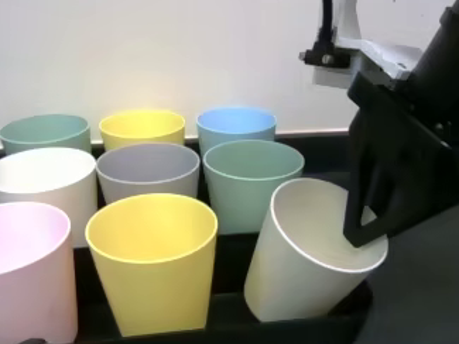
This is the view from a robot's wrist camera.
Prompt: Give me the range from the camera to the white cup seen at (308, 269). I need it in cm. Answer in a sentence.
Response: The white cup seen at (308, 269) has a depth from the camera of 24.8 centimeters.

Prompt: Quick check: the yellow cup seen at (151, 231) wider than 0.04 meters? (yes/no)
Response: Yes.

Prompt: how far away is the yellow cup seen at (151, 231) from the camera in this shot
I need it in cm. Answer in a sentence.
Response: The camera sees the yellow cup seen at (151, 231) at a depth of 28.9 centimeters.

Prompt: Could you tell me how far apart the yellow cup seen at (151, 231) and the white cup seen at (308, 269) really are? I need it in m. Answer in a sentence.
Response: Taking depth into account, the yellow cup seen at (151, 231) and the white cup seen at (308, 269) are 0.104 meters apart.

